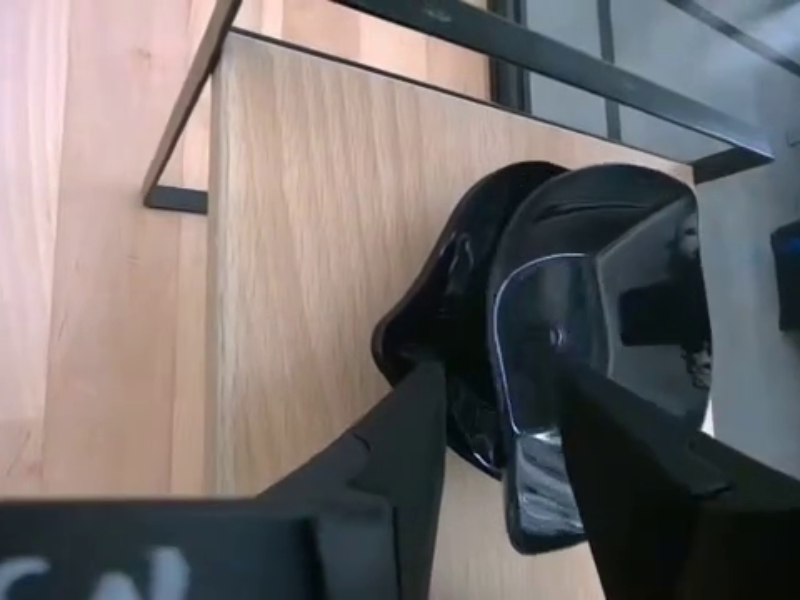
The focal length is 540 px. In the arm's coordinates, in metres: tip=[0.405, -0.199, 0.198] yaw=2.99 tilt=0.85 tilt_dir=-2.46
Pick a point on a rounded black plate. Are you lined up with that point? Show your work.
Rounded black plate: pixel (435, 317)
Spot straight below the gripper: (446, 395)
Offset right in the picture ≈ -0.002 m
Offset up in the picture ≈ 0.018 m
Picture right, in the arm's axes = (cos(yaw), sin(yaw)) = (cos(2.99), sin(2.99)) = (-0.989, 0.151)
Picture up, in the arm's axes = (-sin(yaw), cos(yaw)) = (-0.151, -0.989)
Move = offset right × picture right + offset up × picture up = -0.002 × (-0.989, 0.151) + 0.018 × (-0.151, -0.989) = (-0.001, -0.018) m
New position = tip + move = (0.405, -0.199) + (-0.001, -0.018) = (0.404, -0.217) m
Length of the move = √((-0.001)² + (-0.018)²) = 0.018 m
Lined up (within 0.02 m)? 0.018 < 0.02, so yes
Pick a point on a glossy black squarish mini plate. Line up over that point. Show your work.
Glossy black squarish mini plate: pixel (610, 285)
Spot straight below the gripper: (446, 395)
Offset right in the picture ≈ 0.033 m
Offset up in the picture ≈ 0.026 m
Picture right, in the arm's axes = (cos(yaw), sin(yaw)) = (cos(2.99), sin(2.99)) = (-0.989, 0.151)
Picture up, in the arm's axes = (-sin(yaw), cos(yaw)) = (-0.151, -0.989)
Move = offset right × picture right + offset up × picture up = 0.033 × (-0.989, 0.151) + 0.026 × (-0.151, -0.989) = (-0.037, -0.021) m
New position = tip + move = (0.405, -0.199) + (-0.037, -0.021) = (0.368, -0.220) m
Length of the move = √((-0.037)² + (-0.021)²) = 0.043 m
Lined up before moving (within 0.02 m)? 0.043 ≥ 0.02, so no
